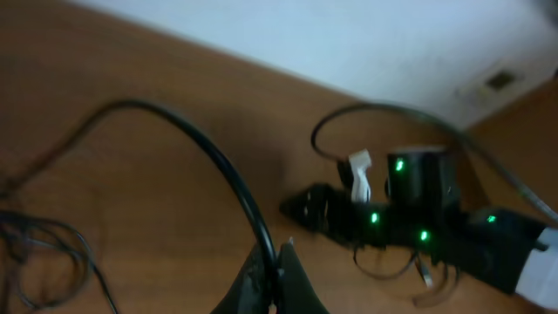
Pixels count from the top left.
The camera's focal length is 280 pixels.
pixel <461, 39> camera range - 63.2 cm
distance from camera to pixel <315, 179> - 55.9 cm
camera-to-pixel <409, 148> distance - 79.2 cm
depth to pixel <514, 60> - 70.0 cm
